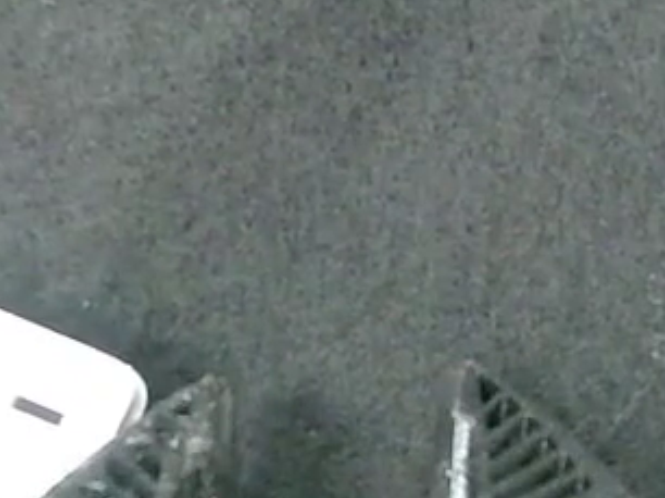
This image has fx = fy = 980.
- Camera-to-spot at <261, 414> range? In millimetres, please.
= 137
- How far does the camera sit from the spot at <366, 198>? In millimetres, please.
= 144
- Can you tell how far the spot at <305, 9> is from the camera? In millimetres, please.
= 147
